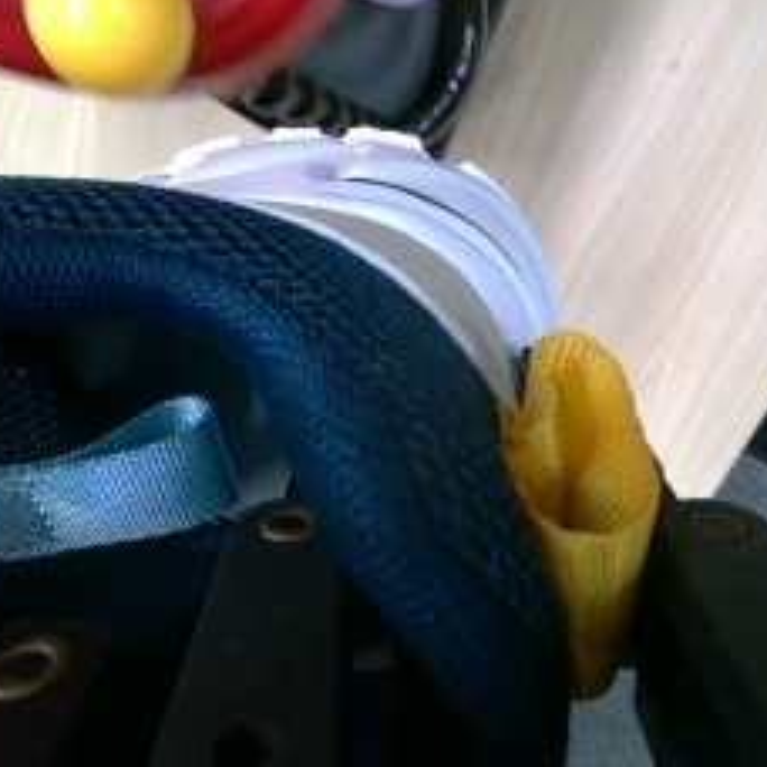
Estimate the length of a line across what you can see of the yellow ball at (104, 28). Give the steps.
Actual size ≈ 3.0 cm
Opposite edges: (28, 28), (193, 28)
Size in pixels = 193 - 28 = 165 px
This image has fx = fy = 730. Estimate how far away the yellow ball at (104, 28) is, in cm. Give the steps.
Distance = focal length × actual size / size in pixels = 730 × 3.0 / 165 = 13.3 cm
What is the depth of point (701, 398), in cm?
46.2
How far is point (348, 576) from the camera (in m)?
0.07
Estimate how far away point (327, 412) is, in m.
0.07
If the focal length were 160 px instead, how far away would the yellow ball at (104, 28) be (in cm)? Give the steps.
Distance = focal length × actual size / size in pixels = 160 × 3.0 / 165 = 2.9 cm
